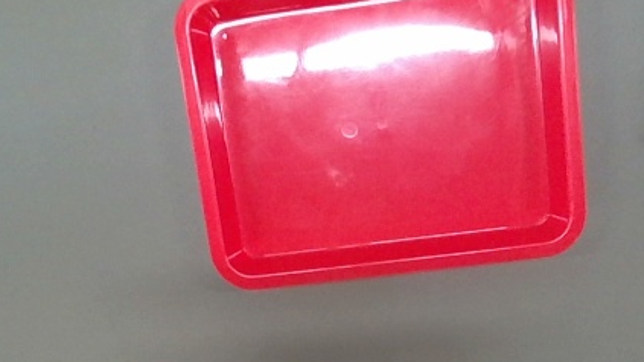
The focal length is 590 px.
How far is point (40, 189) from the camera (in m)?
0.551
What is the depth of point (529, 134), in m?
0.524
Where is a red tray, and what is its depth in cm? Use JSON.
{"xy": [378, 108], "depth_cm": 52.4}
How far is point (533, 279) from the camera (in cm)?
54.8
